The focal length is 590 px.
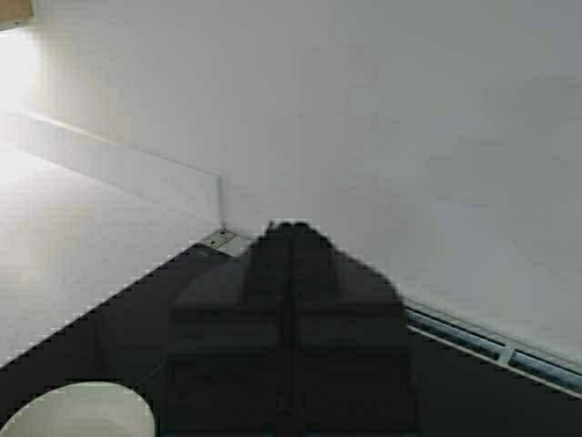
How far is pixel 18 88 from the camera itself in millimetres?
1220

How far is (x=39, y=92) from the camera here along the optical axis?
1185mm

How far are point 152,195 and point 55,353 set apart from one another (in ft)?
1.393

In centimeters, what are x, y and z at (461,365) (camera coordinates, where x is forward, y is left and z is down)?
(77.6, -19.3, 21.4)

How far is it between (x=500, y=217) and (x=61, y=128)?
89.6 centimetres

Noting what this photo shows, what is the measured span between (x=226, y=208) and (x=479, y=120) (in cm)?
47.7

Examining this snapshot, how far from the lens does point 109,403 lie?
0.655 m

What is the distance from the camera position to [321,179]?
875 mm

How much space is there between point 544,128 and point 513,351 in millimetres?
317

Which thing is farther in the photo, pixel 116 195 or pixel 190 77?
pixel 116 195

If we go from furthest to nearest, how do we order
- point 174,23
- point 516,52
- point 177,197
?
point 177,197 → point 174,23 → point 516,52

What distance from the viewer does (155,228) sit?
40.50 inches

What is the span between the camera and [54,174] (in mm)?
1216

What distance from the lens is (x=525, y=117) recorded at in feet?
2.236

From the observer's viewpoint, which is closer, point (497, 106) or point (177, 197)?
point (497, 106)

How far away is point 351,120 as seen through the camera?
80.8 cm

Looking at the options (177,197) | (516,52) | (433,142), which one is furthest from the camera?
(177,197)

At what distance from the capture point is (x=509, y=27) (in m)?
0.652

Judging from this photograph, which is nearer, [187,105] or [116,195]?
[187,105]

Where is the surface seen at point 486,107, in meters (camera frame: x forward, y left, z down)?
(0.701, -0.205, -0.117)

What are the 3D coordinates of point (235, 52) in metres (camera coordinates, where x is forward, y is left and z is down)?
(0.870, 0.122, -0.228)

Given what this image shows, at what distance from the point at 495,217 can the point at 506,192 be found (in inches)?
1.52

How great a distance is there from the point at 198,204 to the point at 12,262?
12.26 inches
